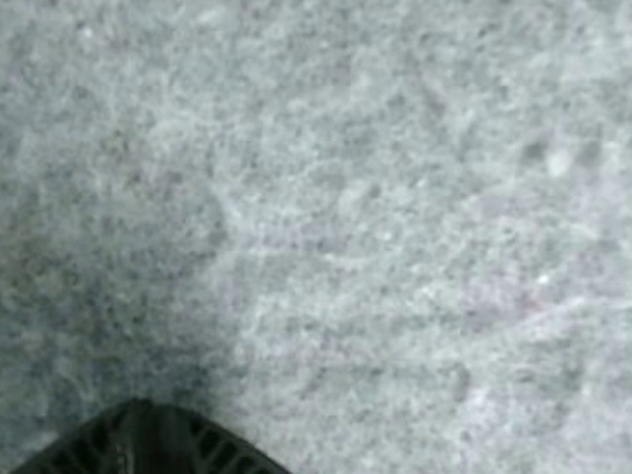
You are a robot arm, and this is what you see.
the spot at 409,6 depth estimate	4.6 inches
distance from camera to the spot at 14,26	4.6 inches
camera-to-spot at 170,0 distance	4.6 inches
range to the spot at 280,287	4.6 inches
